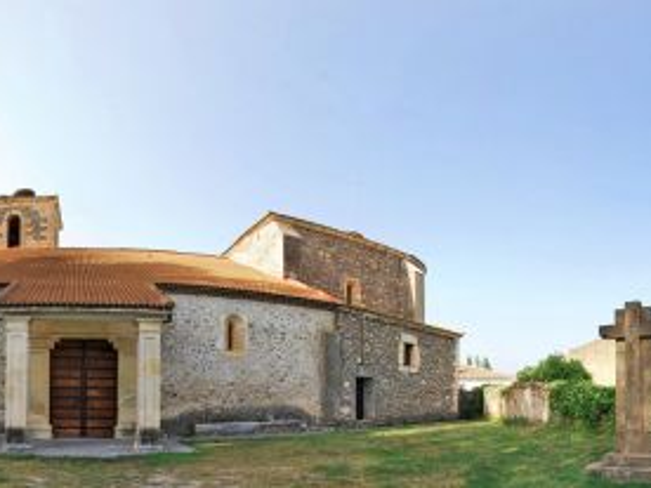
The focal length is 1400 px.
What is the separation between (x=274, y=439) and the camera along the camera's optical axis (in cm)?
2910

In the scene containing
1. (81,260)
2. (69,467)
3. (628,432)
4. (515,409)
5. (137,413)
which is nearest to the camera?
(628,432)

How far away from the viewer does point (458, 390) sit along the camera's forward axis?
43898 mm

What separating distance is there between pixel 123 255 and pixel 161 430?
5.68 meters

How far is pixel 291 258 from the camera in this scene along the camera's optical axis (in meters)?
36.5

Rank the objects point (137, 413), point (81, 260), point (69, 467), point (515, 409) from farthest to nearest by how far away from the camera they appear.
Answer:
point (515, 409)
point (81, 260)
point (137, 413)
point (69, 467)

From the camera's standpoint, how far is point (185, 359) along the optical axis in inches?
1210

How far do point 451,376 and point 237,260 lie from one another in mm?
8507

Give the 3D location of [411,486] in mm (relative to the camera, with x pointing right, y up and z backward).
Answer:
(1084, -3058, -17545)

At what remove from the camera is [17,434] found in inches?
1050

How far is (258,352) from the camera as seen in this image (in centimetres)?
3185

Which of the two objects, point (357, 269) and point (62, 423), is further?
point (357, 269)

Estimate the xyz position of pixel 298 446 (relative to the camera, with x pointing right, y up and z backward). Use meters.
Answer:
(-0.51, -3.80, -26.09)

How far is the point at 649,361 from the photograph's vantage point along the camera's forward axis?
18.4m

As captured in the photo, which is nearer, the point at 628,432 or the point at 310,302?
the point at 628,432

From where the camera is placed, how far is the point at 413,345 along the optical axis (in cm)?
3965

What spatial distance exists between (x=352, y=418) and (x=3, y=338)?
9257mm

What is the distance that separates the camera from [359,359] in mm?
35623

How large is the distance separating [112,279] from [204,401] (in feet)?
11.3

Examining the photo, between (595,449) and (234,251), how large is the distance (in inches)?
728

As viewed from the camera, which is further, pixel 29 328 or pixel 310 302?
pixel 310 302

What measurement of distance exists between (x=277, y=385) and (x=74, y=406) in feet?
17.0

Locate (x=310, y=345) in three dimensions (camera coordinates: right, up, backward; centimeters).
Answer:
(-36, -242, -3325)
